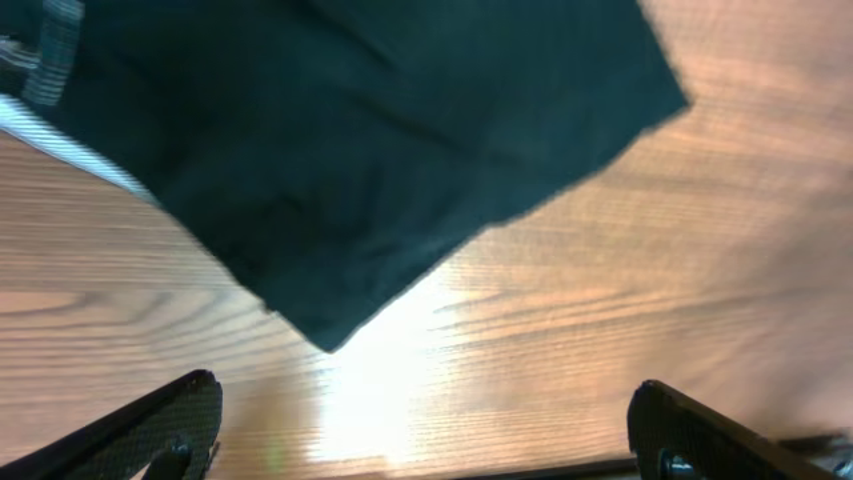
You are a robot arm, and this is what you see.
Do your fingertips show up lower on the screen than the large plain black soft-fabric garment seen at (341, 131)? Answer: Yes
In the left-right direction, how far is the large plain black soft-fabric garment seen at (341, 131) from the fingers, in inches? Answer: Left 1.8 in
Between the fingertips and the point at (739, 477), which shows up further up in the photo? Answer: The fingertips
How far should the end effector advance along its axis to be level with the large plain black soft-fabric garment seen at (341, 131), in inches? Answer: ~6.3 in
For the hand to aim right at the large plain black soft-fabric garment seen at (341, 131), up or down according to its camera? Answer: Up
